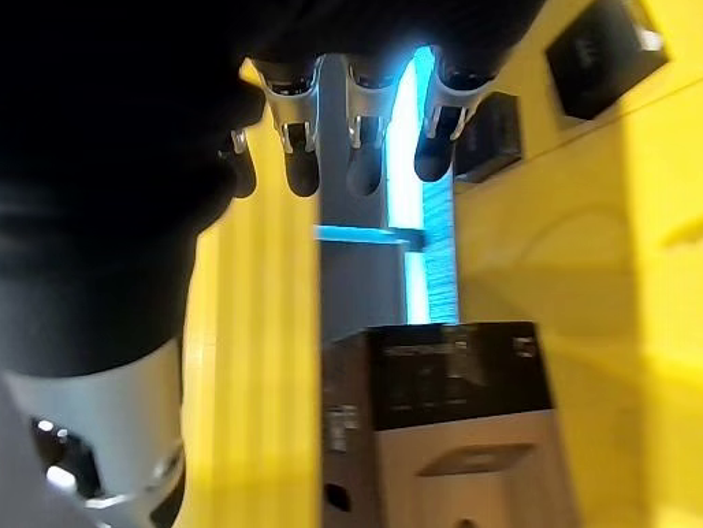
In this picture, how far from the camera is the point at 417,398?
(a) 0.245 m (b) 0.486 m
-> (b) 0.486 m
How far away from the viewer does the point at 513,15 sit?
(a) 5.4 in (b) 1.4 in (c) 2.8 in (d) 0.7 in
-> (c) 2.8 in
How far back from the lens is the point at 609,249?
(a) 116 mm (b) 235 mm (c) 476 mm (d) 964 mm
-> (c) 476 mm
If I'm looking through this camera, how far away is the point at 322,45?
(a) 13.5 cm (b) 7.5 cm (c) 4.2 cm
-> (b) 7.5 cm
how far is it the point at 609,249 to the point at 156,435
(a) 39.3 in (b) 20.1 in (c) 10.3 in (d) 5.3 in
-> (b) 20.1 in
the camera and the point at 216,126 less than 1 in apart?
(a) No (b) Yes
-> (a) No
